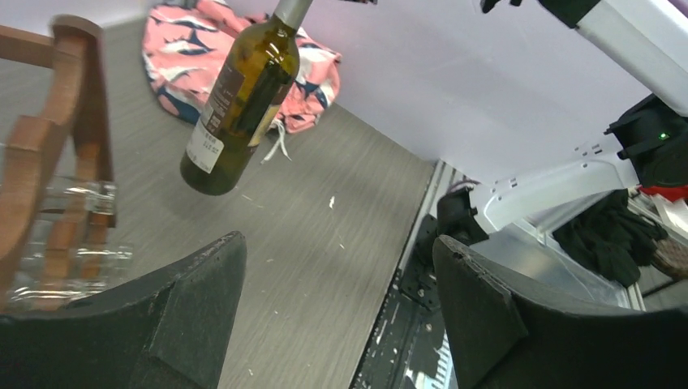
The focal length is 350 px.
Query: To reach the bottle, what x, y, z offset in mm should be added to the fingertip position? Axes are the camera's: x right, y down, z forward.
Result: (-107, -114, 216)
